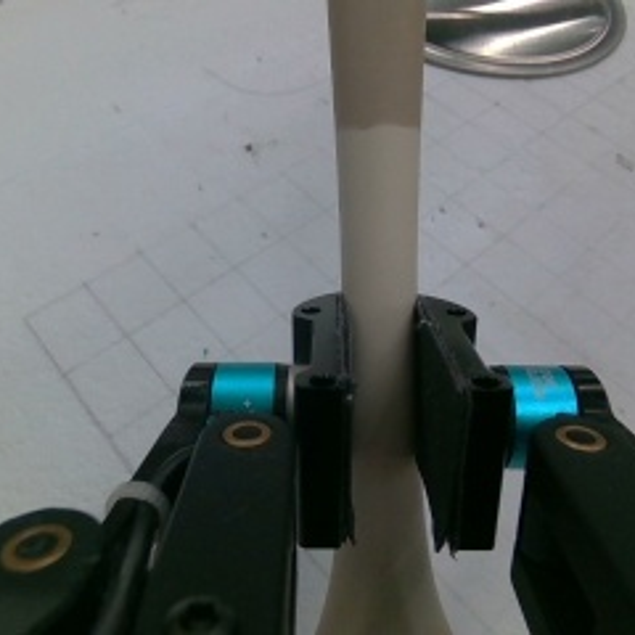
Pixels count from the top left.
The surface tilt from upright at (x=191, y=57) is 90 deg.
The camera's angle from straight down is 34 deg.
